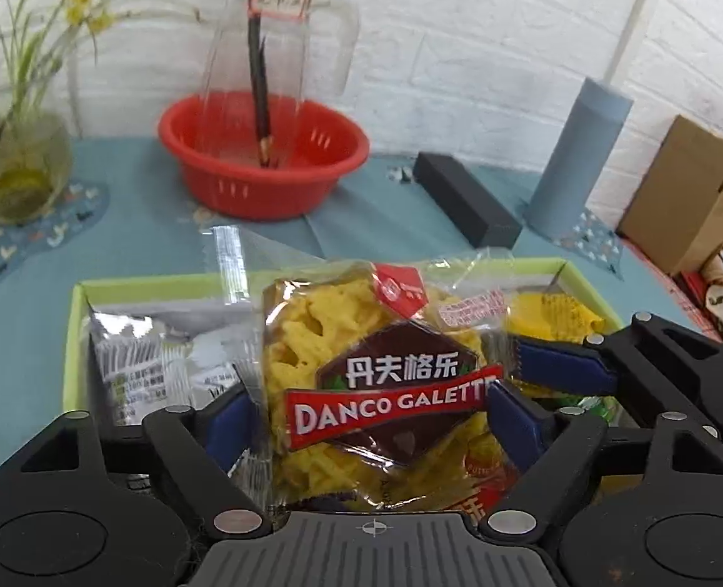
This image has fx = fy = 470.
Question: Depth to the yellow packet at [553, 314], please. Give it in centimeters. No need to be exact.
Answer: I'd estimate 25 centimeters.

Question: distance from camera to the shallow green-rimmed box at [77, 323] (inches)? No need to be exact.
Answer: Somewhere near 6 inches.

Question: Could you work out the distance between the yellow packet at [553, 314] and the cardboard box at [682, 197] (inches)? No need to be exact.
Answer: Just about 25 inches.

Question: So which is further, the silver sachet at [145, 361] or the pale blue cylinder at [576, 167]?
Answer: The pale blue cylinder sits farther back.

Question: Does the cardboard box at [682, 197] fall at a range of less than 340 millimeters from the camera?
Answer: no

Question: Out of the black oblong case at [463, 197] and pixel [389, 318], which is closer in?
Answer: The nearer one is pixel [389, 318].

